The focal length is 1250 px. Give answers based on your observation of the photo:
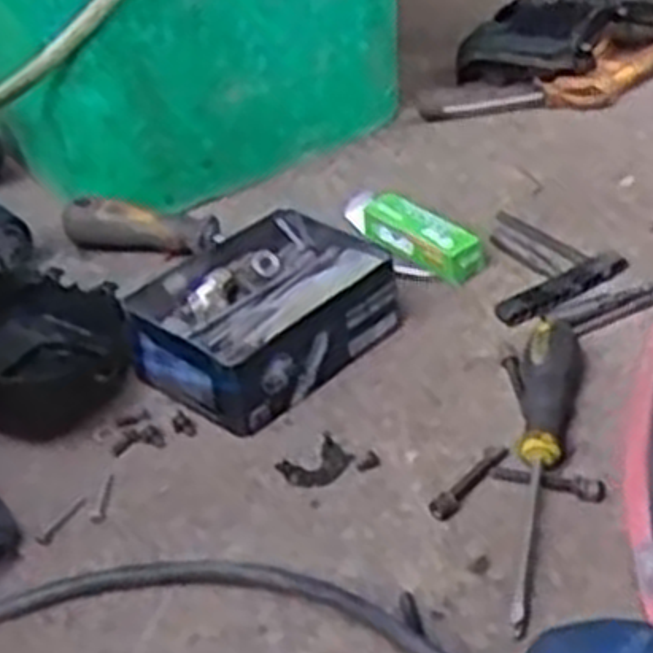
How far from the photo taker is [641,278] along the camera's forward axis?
730 millimetres

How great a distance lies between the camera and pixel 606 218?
2.603ft

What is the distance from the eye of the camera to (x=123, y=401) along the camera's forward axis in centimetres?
70.2

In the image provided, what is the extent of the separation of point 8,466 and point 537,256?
0.327m

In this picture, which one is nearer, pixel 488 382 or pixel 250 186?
pixel 488 382

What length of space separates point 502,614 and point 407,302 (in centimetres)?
24.4

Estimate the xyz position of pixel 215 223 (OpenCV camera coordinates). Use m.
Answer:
(-0.071, -0.067, 0.811)

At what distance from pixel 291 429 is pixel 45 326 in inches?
7.40

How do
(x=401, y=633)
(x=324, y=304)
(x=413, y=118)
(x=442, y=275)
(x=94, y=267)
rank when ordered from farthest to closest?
(x=413, y=118) > (x=94, y=267) > (x=442, y=275) > (x=324, y=304) > (x=401, y=633)

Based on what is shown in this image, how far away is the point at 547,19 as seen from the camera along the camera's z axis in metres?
0.954

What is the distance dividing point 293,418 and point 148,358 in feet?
0.288

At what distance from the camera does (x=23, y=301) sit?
30.52 inches

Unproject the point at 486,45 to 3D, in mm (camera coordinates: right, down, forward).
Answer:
(123, -217, 940)

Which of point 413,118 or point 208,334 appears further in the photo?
point 413,118

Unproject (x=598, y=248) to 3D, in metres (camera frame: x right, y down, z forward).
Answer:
(0.170, -0.048, 0.770)

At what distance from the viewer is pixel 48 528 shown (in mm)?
633

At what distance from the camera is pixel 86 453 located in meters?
0.677

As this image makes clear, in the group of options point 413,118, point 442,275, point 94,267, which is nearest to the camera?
point 442,275

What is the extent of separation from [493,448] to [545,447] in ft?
0.112

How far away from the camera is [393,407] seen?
678 millimetres

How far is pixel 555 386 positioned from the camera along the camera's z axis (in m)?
0.641

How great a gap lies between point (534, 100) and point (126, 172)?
307mm
